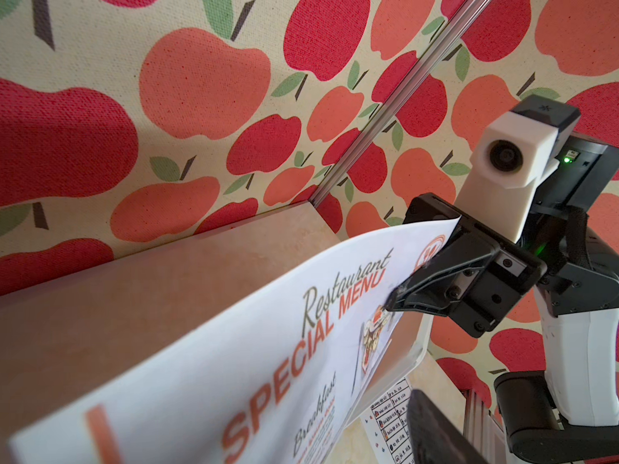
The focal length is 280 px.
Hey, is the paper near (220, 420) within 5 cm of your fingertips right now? Yes.
